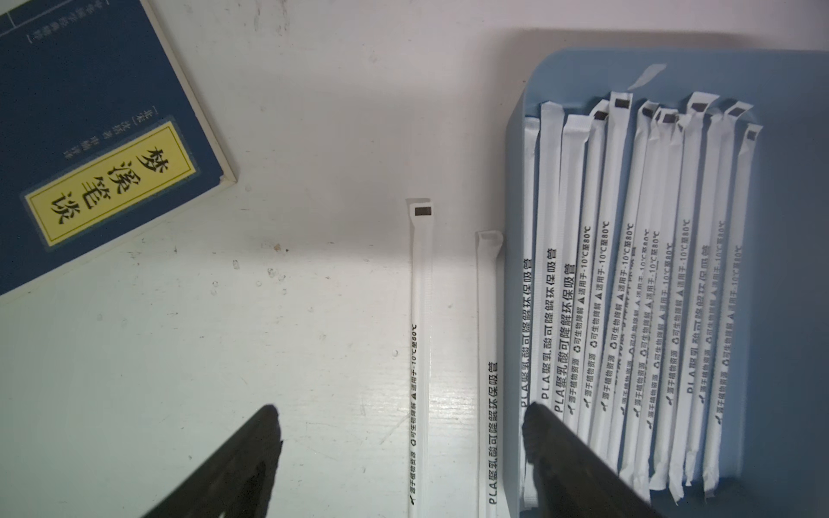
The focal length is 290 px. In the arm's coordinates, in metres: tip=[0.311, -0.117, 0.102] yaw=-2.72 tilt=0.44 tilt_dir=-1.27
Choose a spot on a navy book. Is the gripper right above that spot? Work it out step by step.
Navy book: at (90, 135)
Going straight down, the gripper lands at: (402, 333)
Gap right in the image ≈ -0.177 m
Gap up in the image ≈ 0.112 m
Image right, in the arm's axes = (cos(yaw), sin(yaw)) = (cos(-2.72), sin(-2.72)) = (-0.912, -0.409)
Image up, in the arm's axes = (-sin(yaw), cos(yaw)) = (0.409, -0.912)
Move = gap right × image right + gap up × image up = -0.177 × (-0.912, -0.409) + 0.112 × (0.409, -0.912) = (0.207, -0.030) m
Target = tip + move = (0.311, -0.117) + (0.207, -0.030) = (0.518, -0.147) m
Length of the move = √(0.207² + (-0.030)²) = 0.209 m
Lined up (within 0.02 m)? 0.209 ≥ 0.02, so no
